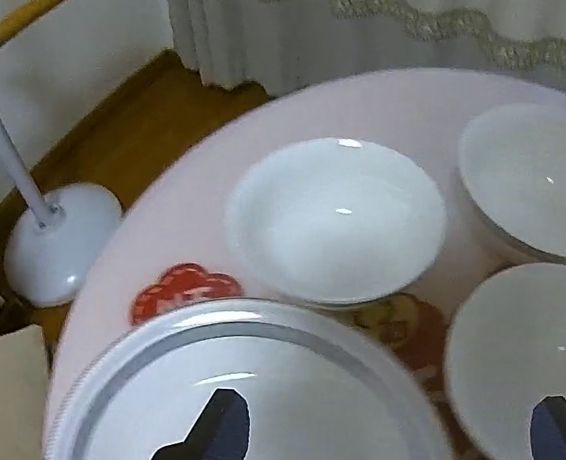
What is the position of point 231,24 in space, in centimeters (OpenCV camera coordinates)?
(-18.7, -65.1, 150.4)

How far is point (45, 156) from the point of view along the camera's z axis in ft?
5.332

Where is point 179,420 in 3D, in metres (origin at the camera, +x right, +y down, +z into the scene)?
(-0.072, 0.122, 0.309)

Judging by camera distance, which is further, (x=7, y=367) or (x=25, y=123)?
(x=25, y=123)

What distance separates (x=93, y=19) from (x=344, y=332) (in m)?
1.619

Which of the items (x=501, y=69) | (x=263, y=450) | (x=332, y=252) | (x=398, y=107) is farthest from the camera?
(x=501, y=69)

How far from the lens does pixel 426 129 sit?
19.02 inches

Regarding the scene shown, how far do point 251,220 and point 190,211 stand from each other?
8.2 cm

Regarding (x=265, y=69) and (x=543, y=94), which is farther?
(x=265, y=69)

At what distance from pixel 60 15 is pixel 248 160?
1.346 metres

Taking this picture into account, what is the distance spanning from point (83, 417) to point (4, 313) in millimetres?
1254

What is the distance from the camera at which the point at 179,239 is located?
0.421 m

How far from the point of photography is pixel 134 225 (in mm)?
436

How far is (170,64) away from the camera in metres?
1.878

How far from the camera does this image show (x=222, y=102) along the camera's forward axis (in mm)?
1730

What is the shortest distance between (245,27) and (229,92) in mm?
303

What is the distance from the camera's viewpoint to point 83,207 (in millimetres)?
1488

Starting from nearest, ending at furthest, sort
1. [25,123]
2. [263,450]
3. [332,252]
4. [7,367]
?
[263,450] → [332,252] → [7,367] → [25,123]

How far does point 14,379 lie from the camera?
0.645 metres

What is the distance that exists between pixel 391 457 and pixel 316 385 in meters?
0.066

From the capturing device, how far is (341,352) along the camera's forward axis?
303 mm

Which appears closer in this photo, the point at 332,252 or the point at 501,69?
the point at 332,252

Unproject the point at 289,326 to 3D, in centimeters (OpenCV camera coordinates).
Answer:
(0.4, 6.2, 32.1)
